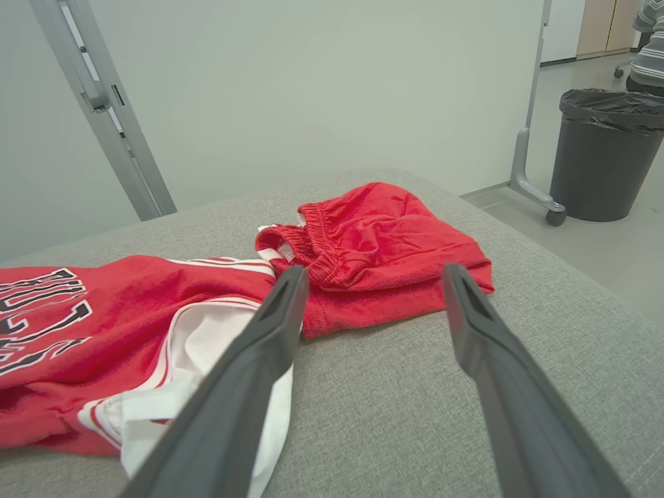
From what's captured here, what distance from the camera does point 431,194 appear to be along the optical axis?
441mm

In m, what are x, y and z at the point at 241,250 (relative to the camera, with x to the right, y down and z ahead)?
(-0.091, 0.002, 0.355)

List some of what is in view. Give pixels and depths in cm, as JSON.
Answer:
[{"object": "pale wall", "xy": [335, 83], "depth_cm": 74.3}, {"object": "dark lined bin", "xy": [608, 166], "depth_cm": 85.9}]

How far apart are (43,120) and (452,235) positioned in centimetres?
72.3

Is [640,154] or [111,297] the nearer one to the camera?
[111,297]

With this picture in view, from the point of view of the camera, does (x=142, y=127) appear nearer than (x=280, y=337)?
No

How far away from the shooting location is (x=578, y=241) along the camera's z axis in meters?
0.922

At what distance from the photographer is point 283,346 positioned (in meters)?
0.086

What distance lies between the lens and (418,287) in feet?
0.832

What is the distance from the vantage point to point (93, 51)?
23.33 inches

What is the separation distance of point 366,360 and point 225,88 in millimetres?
644

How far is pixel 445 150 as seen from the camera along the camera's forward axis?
921mm

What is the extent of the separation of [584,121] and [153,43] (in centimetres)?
101.2

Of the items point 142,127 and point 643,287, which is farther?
point 643,287

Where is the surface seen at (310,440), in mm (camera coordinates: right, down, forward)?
(-12, 109, 194)

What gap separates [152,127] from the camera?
67.8 centimetres

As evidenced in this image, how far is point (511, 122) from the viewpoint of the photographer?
3.103ft

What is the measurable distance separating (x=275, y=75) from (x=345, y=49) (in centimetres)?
16.0
